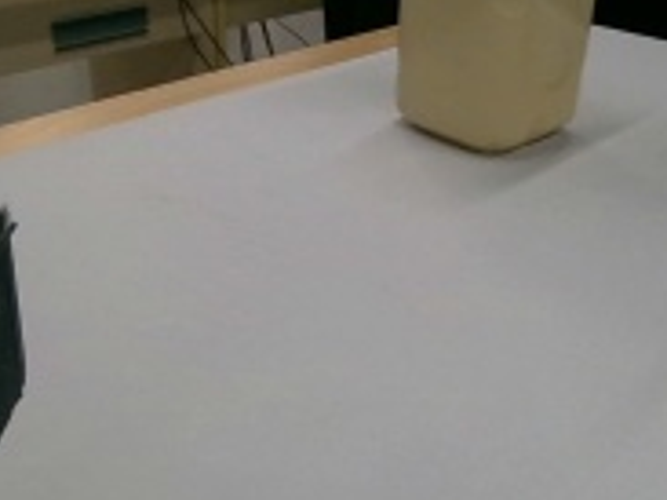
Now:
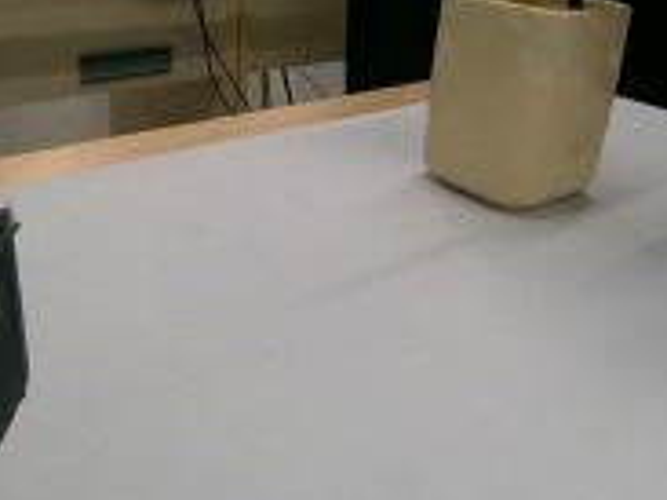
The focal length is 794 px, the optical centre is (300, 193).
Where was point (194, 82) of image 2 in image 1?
[173, 41]
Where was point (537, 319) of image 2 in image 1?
[518, 265]
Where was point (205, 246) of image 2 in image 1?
[174, 214]
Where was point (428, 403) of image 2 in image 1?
[406, 362]
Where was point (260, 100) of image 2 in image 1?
[241, 54]
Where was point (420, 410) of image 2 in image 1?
[399, 371]
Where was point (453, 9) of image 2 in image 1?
out of view
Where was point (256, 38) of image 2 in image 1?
out of view
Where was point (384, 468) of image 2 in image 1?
[362, 435]
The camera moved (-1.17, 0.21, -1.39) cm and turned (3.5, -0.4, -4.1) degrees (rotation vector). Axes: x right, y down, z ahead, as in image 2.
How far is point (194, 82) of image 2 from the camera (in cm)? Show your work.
In image 1: (173, 41)
Lens distortion: small
With the camera's turn undone = (173, 41) rotated by (-3.5, 0.4, 4.1) degrees = (189, 82)
Shift in x = 189 − 194 = -5 px, too small to triangulate
Depth by eye ≈ 176.5 cm
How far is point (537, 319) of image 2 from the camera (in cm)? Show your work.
In image 1: (518, 265)
Lens distortion: small
With the camera's turn undone = (518, 265) rotated by (-3.5, 0.4, 4.1) degrees = (518, 330)
Shift in x = 518 − 537 = -19 px
Pixels from centre = 518 − 300 = 218 px
Depth = (focal length × move right − pixels from centre × move ahead) / shift = (794 × (-1.17) − 218 × (-1.39)) / (-19) = (-928.98 − (-303.02)) / (-19) = -625.96 / (-19) = 32.9 cm
